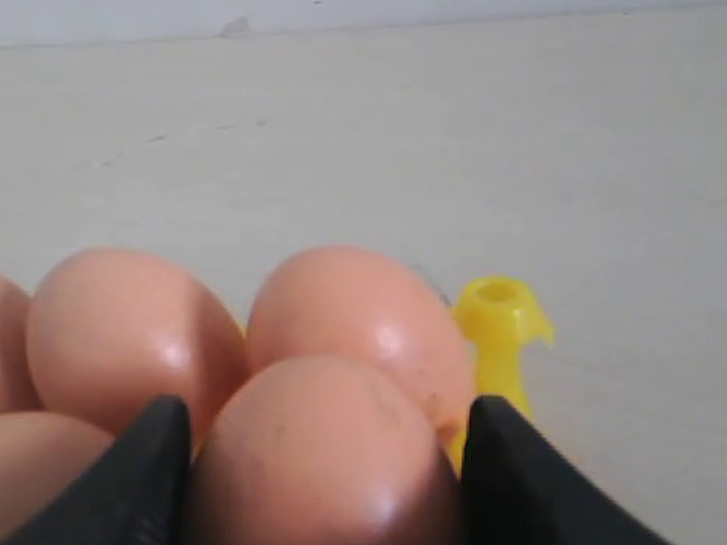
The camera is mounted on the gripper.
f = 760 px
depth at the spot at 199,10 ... 46.3 cm
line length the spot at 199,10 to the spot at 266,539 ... 42.9 cm
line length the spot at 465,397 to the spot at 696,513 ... 6.4 cm
